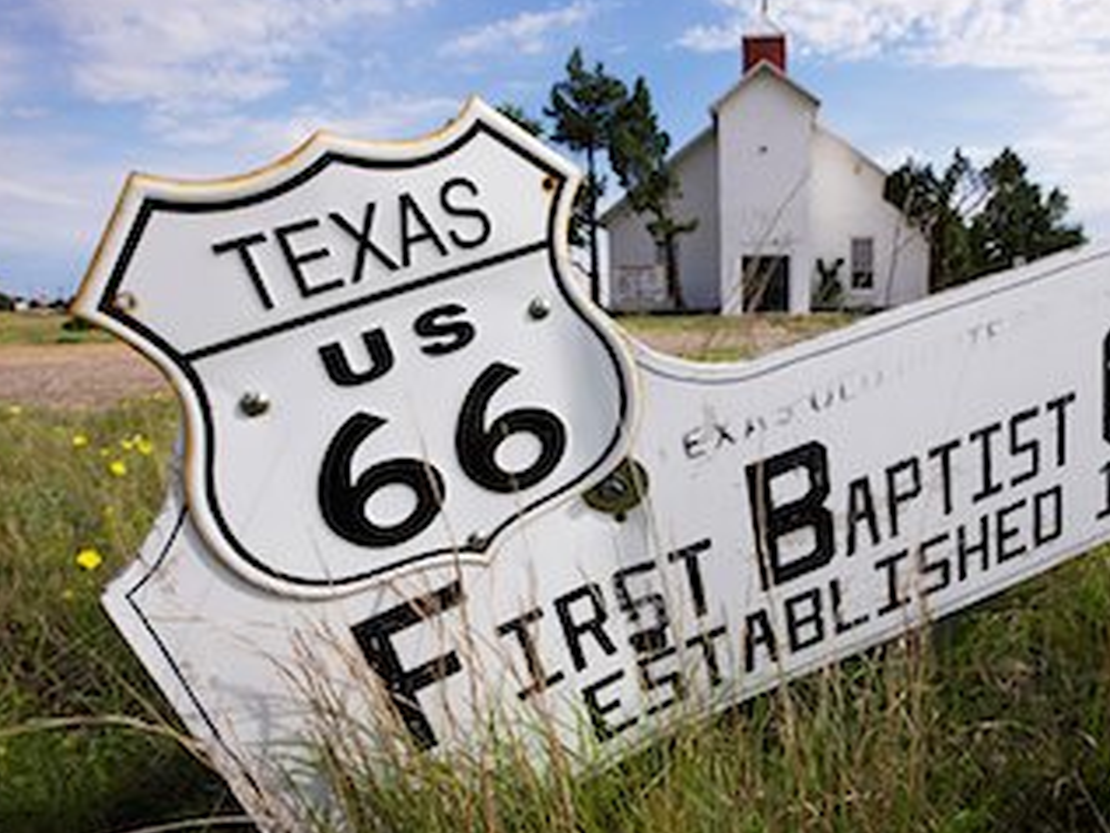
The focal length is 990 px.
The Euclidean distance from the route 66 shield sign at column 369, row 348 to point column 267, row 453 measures 4.1 in.
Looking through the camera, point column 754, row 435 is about 33.7 in away.
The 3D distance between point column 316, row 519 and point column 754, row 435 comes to 14.1 in.
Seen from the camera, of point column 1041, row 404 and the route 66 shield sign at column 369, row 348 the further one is point column 1041, row 404.
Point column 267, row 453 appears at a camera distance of 28.1 in.
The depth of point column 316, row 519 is 28.8 in.
